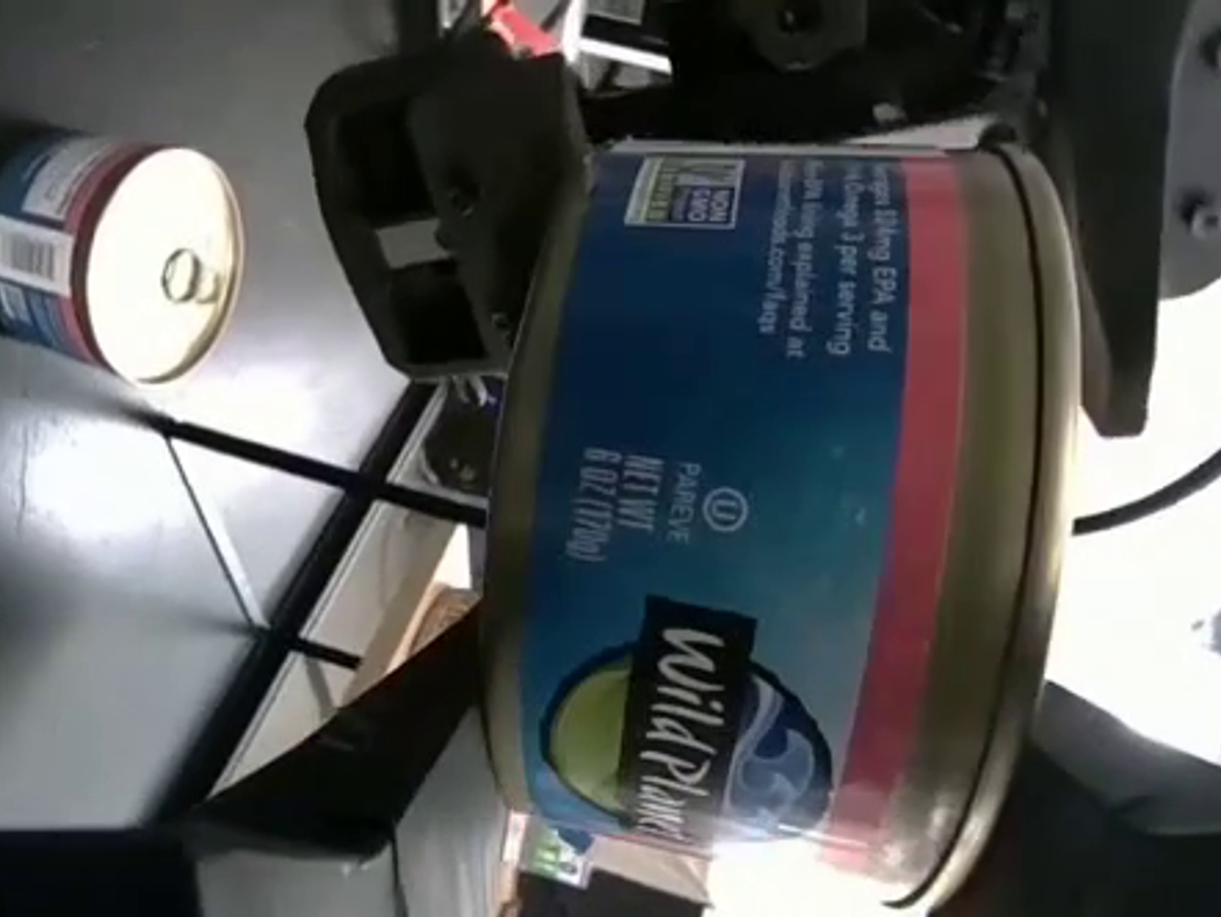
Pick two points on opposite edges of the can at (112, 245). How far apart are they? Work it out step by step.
Real size ~ 7.4 cm
Opposite edges: (96, 363), (127, 141)
Apparent size = sqrt((127 - 96)**2 + (363 - 141)**2) = 224 px
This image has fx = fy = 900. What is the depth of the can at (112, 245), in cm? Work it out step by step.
Distance from the camera = focal length * real size / apparent size = 900 * 7.4 / 224 = 29.7 cm
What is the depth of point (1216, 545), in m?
3.420
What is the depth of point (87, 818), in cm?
44.4
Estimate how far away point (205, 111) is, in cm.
38.2
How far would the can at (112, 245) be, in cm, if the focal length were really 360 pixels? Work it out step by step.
Distance from the camera = focal length * real size / apparent size = 360 * 7.4 / 224 = 11.9 cm
